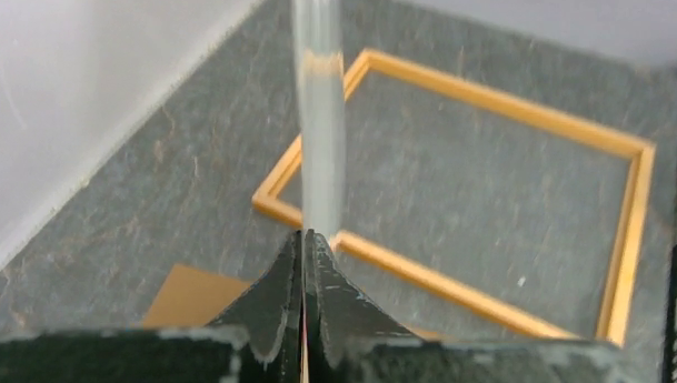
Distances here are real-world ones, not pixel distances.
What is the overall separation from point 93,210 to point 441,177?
0.456m

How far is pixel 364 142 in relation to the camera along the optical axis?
2.239 feet

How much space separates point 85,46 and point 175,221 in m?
0.245

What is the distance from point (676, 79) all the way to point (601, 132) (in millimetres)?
208

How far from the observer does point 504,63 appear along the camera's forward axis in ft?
2.593

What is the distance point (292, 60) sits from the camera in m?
0.783

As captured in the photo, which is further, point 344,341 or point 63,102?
point 63,102

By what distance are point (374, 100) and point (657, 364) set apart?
0.473 meters

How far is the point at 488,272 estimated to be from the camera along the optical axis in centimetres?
57.1

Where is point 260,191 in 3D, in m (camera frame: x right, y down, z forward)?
(-0.100, 0.000, 0.608)

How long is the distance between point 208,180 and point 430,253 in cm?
30.1

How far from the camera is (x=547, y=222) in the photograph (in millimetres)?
614

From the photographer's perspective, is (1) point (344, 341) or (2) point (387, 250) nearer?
(1) point (344, 341)

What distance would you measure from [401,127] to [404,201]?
131mm

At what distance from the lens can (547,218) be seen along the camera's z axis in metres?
0.617

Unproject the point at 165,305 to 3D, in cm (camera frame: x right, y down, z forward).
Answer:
(-19.3, 12.7, 52.5)

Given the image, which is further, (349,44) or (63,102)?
(349,44)

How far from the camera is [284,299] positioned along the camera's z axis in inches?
3.63

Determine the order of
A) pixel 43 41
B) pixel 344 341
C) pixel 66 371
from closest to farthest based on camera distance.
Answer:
pixel 66 371
pixel 344 341
pixel 43 41

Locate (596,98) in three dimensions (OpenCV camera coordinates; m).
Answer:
(0.391, -0.142, 0.749)

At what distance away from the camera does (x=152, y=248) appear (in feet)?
1.882

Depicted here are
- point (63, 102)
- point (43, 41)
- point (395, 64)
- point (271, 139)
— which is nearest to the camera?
point (43, 41)

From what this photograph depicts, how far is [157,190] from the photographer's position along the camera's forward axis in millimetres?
623
